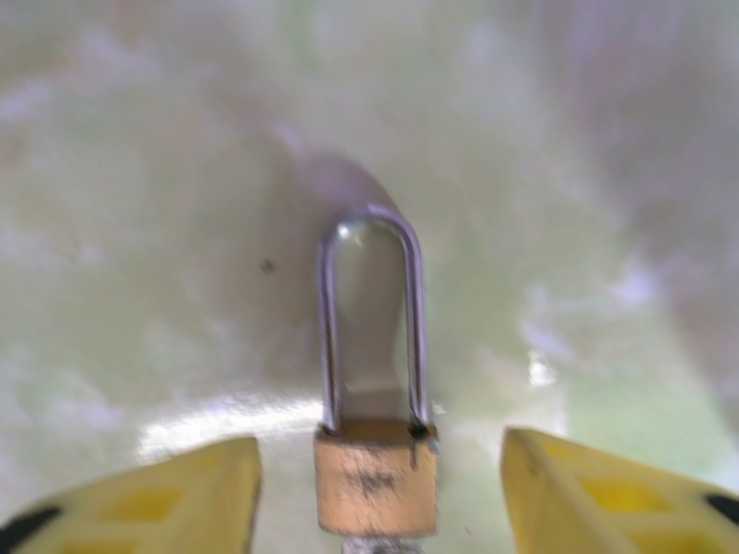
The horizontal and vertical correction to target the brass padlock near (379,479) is 0 mm left and 15 mm down.
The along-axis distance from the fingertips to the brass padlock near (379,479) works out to 6 mm.
